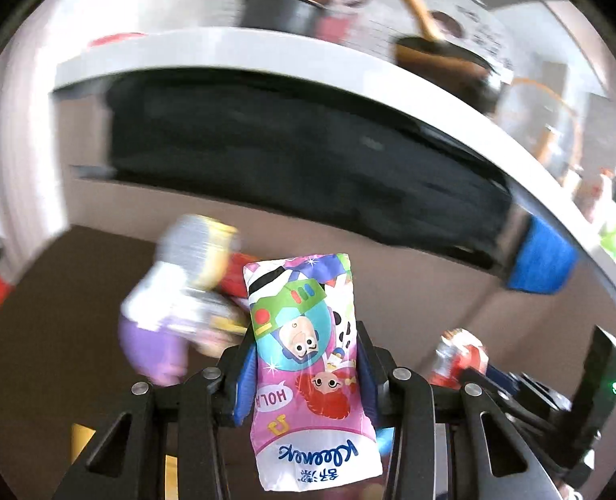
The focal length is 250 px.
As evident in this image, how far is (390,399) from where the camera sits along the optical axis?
0.222 feet

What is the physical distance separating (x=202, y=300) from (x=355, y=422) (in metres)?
0.235

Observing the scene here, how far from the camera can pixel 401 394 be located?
0.067 m

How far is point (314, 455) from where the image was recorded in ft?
0.224

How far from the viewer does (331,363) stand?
0.091 metres

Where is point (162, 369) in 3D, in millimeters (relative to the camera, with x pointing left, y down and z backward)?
(139, 112, -186)

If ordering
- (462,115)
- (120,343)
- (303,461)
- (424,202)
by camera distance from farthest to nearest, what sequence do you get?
(424,202) > (462,115) > (120,343) > (303,461)

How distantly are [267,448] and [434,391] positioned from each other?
0.219ft

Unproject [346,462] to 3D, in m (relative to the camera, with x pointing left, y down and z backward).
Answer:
(-0.015, 0.080, -0.067)

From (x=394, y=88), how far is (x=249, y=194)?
0.755 ft

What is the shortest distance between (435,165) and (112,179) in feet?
1.661

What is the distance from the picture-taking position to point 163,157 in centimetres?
28.2

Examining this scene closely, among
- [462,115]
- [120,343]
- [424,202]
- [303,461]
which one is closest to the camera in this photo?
[303,461]

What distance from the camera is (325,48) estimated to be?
209mm

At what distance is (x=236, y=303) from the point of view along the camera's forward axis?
305mm

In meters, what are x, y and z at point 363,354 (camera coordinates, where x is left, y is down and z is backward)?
(-0.022, 0.042, -0.092)

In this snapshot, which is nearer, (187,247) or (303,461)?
(303,461)

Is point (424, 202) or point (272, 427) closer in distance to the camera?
point (272, 427)

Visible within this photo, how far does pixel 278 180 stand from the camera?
0.304 metres

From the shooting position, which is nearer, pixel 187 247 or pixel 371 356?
pixel 371 356

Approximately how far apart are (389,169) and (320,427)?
0.962 ft

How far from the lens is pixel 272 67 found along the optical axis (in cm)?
22.2
